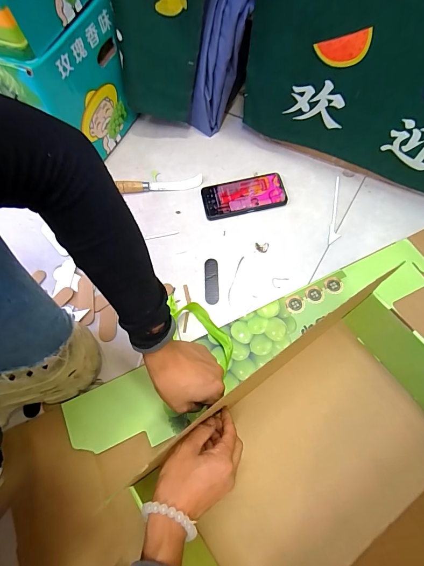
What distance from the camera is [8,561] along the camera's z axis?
17.37 inches

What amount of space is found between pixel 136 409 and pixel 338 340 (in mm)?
342

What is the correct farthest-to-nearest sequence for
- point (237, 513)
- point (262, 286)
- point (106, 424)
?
point (262, 286), point (106, 424), point (237, 513)

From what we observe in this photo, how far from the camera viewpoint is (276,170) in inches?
26.04

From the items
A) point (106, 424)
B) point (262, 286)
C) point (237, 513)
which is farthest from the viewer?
point (262, 286)

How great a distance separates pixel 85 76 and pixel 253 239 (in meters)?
0.415

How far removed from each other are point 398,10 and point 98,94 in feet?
1.632

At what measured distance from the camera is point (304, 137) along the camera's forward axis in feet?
2.083

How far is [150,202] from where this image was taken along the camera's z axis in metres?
0.655

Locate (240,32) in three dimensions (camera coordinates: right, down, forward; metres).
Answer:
(0.049, -0.437, 0.556)

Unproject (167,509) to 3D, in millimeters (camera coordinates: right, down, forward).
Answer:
(-40, 201, 284)

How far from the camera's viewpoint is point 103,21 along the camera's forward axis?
0.552 meters

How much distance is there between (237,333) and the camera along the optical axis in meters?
0.540

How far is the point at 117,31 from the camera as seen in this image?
22.16 inches

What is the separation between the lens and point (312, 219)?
0.619m

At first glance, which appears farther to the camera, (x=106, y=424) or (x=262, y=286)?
(x=262, y=286)

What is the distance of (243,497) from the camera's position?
447 mm

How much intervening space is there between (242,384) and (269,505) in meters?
0.163

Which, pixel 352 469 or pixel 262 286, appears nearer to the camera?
pixel 352 469

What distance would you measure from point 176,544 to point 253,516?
208 millimetres

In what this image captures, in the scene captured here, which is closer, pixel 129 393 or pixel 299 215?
pixel 129 393

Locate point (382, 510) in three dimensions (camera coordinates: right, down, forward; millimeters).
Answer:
(228, 303, 425)

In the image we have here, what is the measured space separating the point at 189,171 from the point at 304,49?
0.955ft
